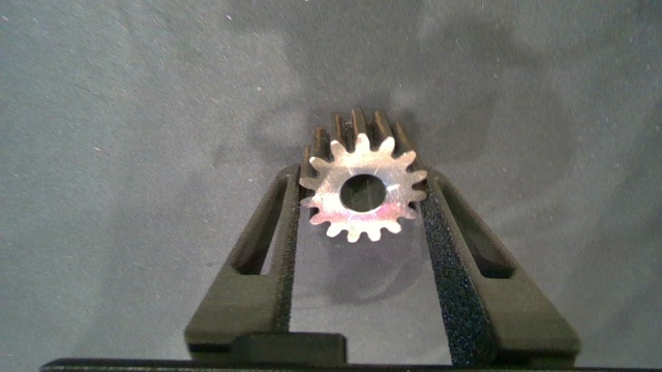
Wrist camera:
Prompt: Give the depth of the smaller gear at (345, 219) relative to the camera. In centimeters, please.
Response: 11.9 centimetres.

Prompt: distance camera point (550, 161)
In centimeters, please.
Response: 13.3 centimetres.

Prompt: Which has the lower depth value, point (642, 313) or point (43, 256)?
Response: Point (43, 256).

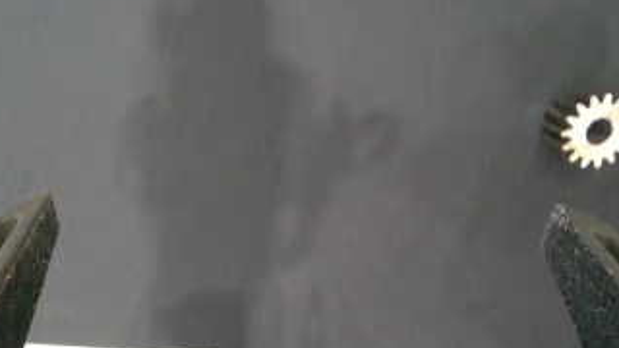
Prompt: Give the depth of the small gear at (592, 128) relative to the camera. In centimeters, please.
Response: 38.1 centimetres.

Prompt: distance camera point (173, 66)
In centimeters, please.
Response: 35.6 centimetres.

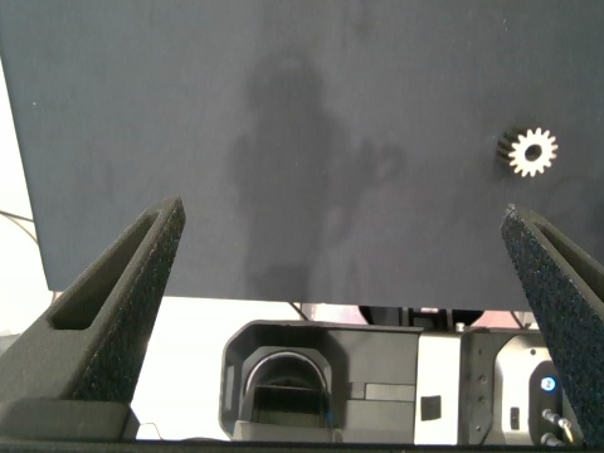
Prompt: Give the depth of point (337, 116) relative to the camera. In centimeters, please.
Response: 35.8 centimetres.

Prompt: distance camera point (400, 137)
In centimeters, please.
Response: 36.5 centimetres.

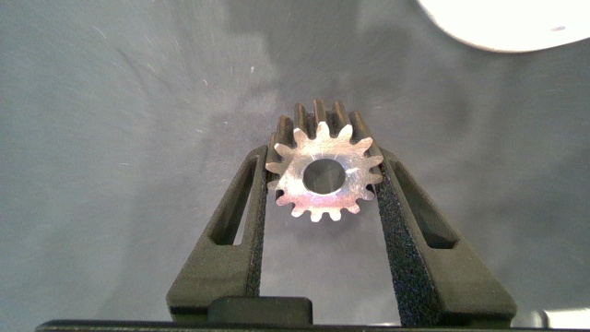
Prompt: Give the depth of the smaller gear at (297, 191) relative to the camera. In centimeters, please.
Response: 11.2 centimetres.

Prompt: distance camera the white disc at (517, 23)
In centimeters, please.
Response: 12.8 centimetres.

